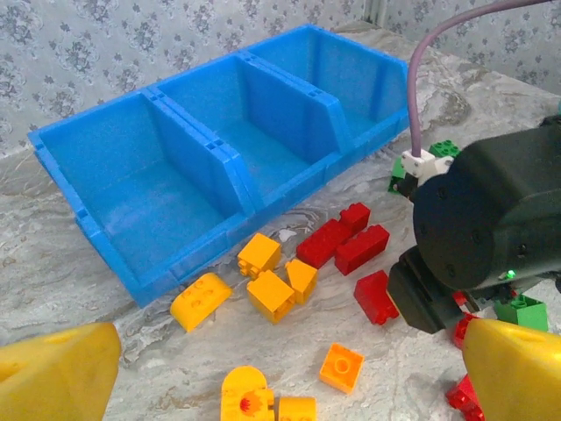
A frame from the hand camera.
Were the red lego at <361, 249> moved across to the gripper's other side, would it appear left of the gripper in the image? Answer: yes
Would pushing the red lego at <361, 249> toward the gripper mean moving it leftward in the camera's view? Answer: yes
